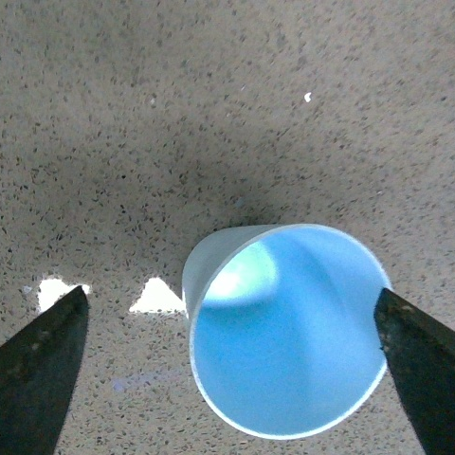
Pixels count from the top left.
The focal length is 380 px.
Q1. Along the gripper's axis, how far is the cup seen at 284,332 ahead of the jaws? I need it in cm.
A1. Roughly 5.6 centimetres.

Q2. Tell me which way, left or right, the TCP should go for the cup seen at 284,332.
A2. Right.

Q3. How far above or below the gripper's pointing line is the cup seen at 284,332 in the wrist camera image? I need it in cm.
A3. Down: 6.7 centimetres.

